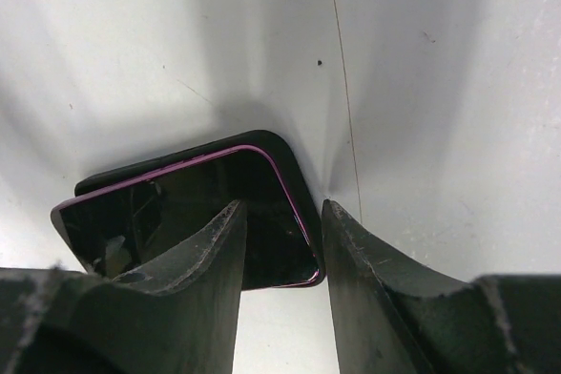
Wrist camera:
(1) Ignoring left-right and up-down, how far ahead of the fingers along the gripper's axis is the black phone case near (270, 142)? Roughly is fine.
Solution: 2 cm or so.
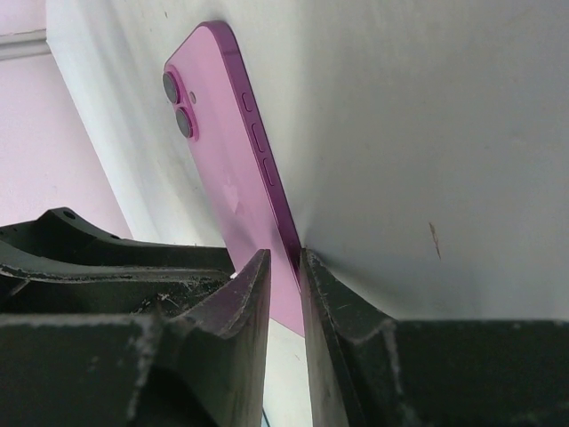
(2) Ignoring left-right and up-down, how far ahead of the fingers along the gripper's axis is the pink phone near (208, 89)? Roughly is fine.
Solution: 6 cm or so.
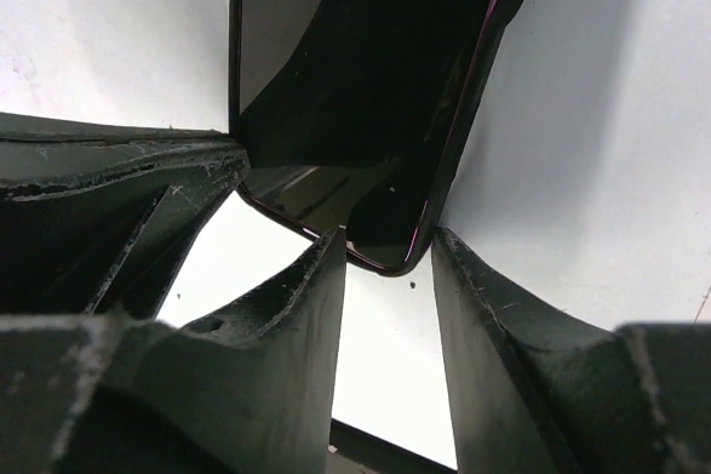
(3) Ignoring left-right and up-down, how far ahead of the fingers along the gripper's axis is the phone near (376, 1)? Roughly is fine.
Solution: 3 cm or so.
